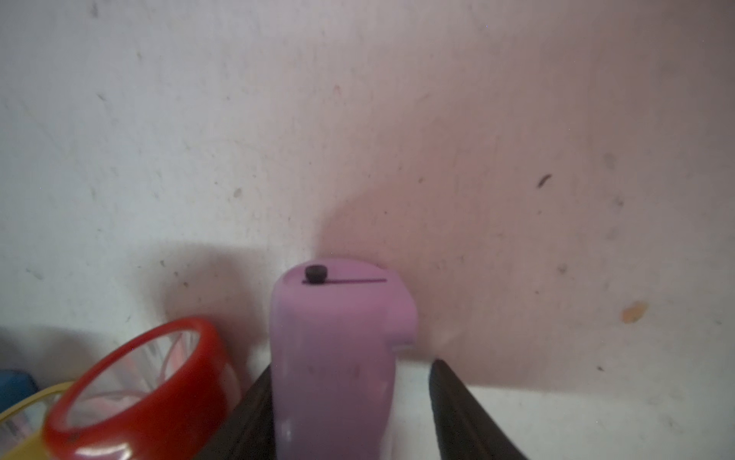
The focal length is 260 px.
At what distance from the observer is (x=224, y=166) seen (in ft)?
0.271

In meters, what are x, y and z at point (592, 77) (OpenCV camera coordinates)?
(0.061, -0.037, 0.067)

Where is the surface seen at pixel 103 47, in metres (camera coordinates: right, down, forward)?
(-0.076, -0.051, 0.077)

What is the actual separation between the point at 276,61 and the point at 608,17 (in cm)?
8.5

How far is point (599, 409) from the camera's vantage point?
93 mm

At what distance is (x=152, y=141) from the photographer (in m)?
0.083

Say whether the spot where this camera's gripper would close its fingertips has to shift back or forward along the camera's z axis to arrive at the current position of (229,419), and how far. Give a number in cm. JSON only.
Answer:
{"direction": "back", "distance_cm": 2.8}

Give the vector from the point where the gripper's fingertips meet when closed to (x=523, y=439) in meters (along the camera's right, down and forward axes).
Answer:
(0.065, 0.026, 0.006)

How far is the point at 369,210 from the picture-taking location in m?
0.083

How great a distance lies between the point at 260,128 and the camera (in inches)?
3.09

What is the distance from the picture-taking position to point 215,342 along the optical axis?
0.282ft

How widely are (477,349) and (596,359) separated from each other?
0.038 m

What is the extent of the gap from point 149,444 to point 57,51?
0.110m

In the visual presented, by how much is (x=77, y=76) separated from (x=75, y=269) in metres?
0.066

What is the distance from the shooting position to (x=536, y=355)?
0.090 meters

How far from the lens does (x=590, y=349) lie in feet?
0.285

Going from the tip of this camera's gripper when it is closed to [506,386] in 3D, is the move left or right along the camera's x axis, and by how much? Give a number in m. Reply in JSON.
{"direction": "right", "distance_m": 0.055}

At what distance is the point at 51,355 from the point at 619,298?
226mm

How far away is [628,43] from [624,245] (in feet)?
0.166

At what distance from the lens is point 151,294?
10.0 cm

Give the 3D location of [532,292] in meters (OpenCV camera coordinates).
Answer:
(0.057, 0.019, 0.084)

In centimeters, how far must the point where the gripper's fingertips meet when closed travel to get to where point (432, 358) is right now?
2.8
